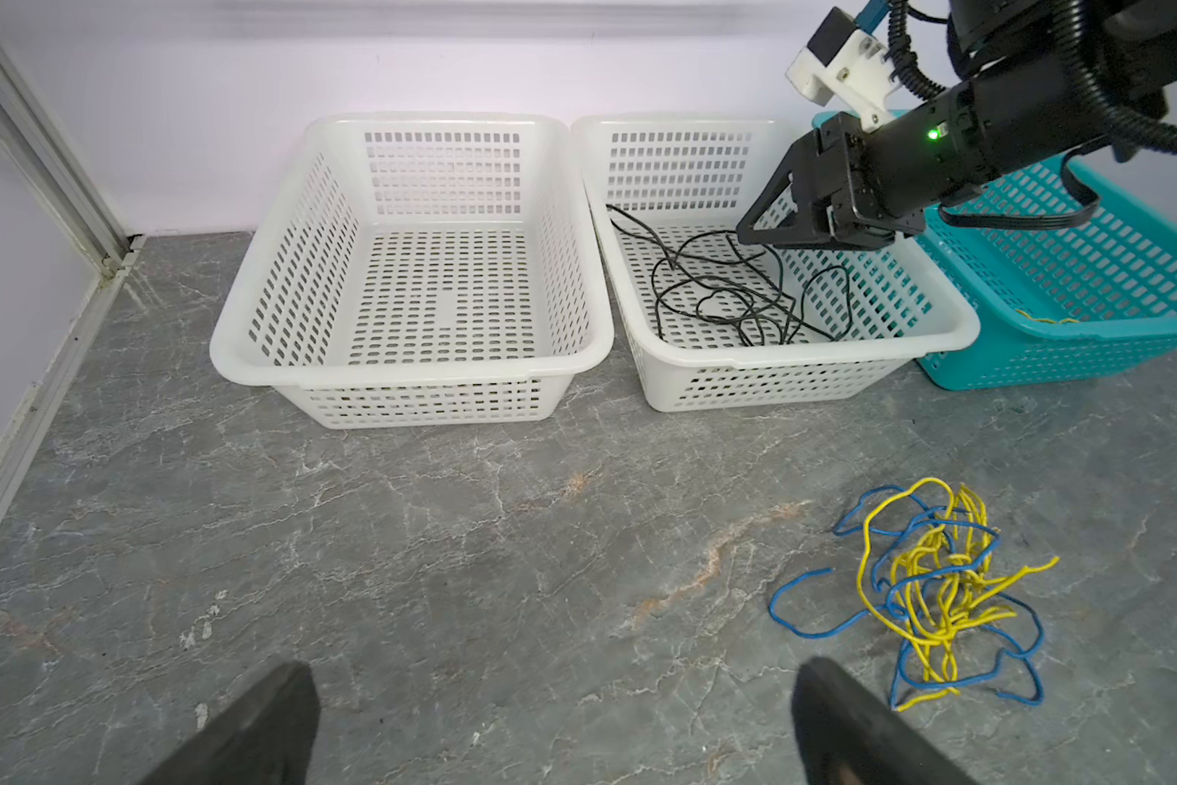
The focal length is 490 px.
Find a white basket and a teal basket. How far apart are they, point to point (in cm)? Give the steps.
White basket: at (418, 304), depth: about 49.4 cm
Teal basket: at (1123, 274), depth: about 48.1 cm
Offset in the image plane: about 69.9 cm
Depth offset = 49.4 - 48.1 = 1.3 cm
Distance = sqrt(offset in the image plane^2 + depth offset^2) = sqrt(69.9^2 + 1.3^2) = 69.9 cm
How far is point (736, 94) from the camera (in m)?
0.587
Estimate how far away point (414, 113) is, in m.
0.523
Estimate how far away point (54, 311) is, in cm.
49.0
